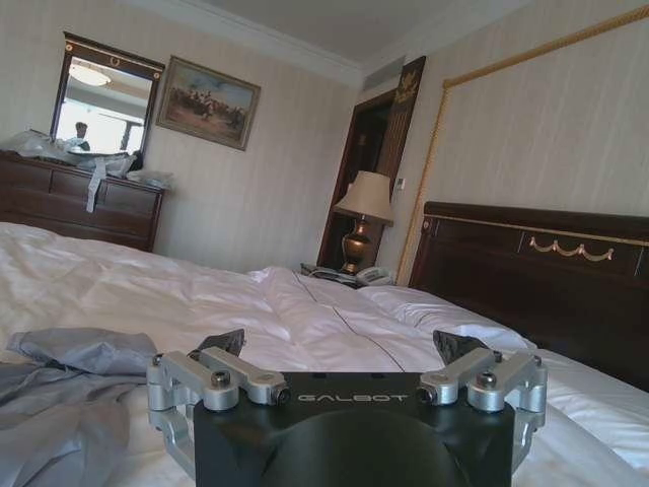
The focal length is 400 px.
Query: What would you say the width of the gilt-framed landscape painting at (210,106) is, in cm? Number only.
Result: 79.4
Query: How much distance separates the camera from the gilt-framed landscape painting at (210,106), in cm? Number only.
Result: 360.3
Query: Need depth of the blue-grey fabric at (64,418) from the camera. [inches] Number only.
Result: 15.8
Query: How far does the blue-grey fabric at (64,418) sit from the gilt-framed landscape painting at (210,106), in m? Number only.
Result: 3.591
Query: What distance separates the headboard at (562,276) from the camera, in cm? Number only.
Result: 152.5
